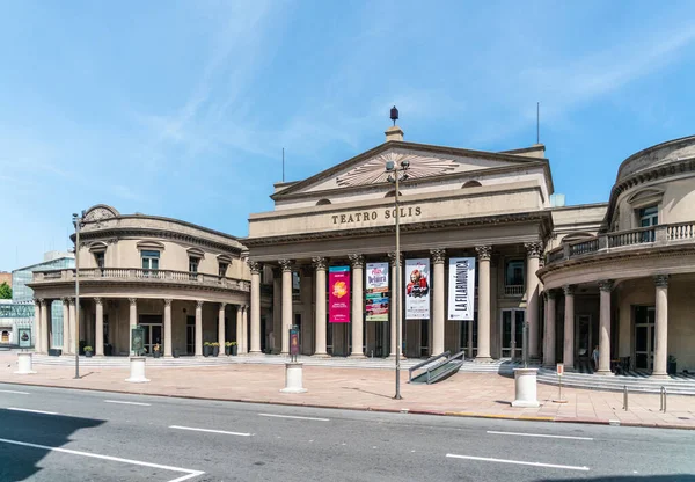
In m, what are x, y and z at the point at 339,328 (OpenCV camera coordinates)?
(-0.58, 6.79, 43.66)

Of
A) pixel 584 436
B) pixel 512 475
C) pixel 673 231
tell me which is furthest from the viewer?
pixel 673 231

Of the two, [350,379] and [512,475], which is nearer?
[512,475]

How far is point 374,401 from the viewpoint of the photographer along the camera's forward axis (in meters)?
19.7

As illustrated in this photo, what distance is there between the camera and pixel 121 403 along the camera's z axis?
742 inches

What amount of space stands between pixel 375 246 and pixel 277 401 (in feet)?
68.3

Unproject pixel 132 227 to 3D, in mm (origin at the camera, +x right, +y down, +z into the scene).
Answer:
(-16322, -1012, 42688)

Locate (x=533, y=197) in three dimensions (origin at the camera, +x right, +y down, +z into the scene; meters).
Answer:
(11.49, -2.68, 34.72)

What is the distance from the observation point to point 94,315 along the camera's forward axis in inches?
1735

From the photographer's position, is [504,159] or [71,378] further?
[504,159]

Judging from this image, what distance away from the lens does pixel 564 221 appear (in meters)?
42.7

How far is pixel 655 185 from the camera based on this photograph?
26.2m

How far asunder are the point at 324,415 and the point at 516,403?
20.6 feet

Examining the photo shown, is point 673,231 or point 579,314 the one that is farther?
point 579,314

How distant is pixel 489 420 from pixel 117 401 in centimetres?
1260

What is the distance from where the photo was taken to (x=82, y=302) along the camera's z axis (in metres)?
43.2

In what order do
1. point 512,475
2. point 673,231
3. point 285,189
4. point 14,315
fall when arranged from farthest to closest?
point 14,315 > point 285,189 > point 673,231 > point 512,475

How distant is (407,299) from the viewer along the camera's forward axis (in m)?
36.2

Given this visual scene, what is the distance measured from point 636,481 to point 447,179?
1295 inches

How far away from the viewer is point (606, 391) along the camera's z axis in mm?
22656

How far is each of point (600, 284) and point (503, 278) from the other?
13.8 m

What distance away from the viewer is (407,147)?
42156 millimetres

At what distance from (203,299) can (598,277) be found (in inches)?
1141
